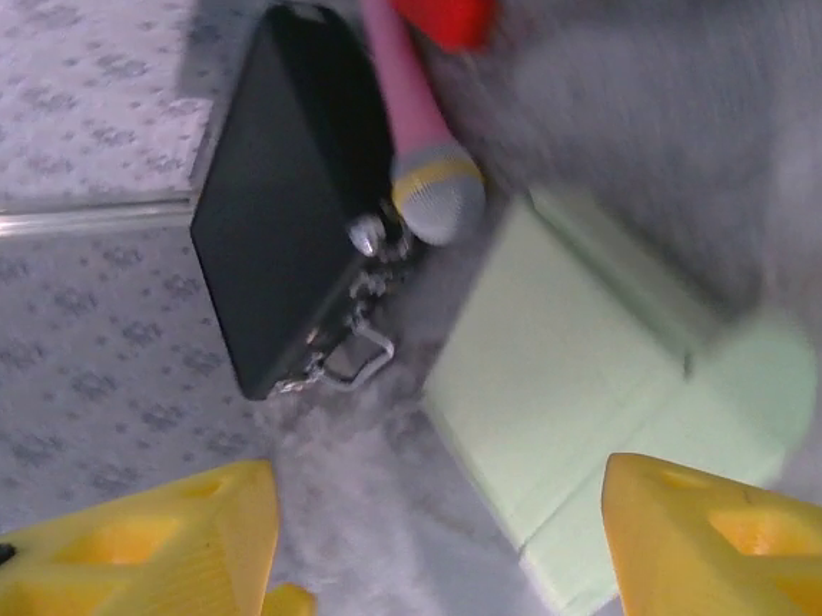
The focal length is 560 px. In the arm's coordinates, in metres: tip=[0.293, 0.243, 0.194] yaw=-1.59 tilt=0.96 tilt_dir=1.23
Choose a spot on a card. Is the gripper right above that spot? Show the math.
Card: pixel (576, 387)
Spot straight below the gripper: (795, 330)
Offset right in the image: about -0.077 m
Offset up in the image: about -0.039 m
Image right, in the arm's axes = (cos(yaw), sin(yaw)) = (cos(-1.59), sin(-1.59)) = (-0.019, -1.000)
Image up, in the arm's axes = (-sin(yaw), cos(yaw)) = (1.000, -0.019)
Move = offset right * image right + offset up * image up = -0.077 * (-0.019, -1.000) + (-0.039) * (1.000, -0.019) = (-0.038, 0.078) m
Goal = tip + move = (0.293, 0.243) + (-0.038, 0.078) = (0.255, 0.321) m
Length of the move = sqrt((-0.038)^2 + 0.078^2) = 0.087 m
Lined up (within 0.02 m)? 0.087 >= 0.02, so no
